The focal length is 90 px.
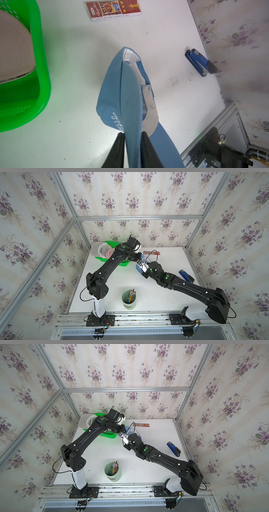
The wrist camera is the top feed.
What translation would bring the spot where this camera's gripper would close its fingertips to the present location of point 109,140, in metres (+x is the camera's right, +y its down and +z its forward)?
(-0.076, 0.126, 0.210)

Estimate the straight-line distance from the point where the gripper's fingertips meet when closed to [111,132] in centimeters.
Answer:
24.7

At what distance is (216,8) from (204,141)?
1.986 ft

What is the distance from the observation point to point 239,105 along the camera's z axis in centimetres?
55.0

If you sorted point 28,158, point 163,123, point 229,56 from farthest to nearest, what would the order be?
point 229,56 → point 163,123 → point 28,158

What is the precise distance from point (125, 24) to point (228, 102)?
0.71 m

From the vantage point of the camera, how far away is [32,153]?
0.791 ft

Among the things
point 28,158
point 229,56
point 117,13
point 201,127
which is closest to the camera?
point 28,158

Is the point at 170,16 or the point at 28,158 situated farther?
the point at 170,16

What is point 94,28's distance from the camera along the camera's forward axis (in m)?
0.31

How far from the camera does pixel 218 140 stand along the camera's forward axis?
460 mm

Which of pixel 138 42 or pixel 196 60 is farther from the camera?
pixel 196 60

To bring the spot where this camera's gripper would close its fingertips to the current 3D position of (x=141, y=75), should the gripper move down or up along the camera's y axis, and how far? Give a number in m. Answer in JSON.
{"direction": "up", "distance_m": 0.075}

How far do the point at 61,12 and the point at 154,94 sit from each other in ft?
1.30

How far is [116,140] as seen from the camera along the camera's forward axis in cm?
8.1

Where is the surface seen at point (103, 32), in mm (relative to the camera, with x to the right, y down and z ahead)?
(-100, -160, 321)

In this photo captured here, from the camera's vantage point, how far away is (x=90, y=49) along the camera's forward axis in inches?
11.92

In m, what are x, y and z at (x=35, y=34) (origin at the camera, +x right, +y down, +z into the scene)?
(-0.188, -0.089, 0.182)

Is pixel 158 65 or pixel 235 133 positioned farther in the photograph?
pixel 235 133

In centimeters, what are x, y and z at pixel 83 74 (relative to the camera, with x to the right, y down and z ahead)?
(-15.3, -2.3, 29.2)

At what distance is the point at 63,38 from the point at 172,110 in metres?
0.46

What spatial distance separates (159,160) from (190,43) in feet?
1.76

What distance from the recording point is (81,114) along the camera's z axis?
284 mm

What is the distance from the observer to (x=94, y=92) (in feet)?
0.98

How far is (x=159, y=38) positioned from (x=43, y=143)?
0.50m

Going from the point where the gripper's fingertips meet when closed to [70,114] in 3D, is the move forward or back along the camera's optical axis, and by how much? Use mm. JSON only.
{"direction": "forward", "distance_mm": 179}

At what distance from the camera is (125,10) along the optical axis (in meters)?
0.34
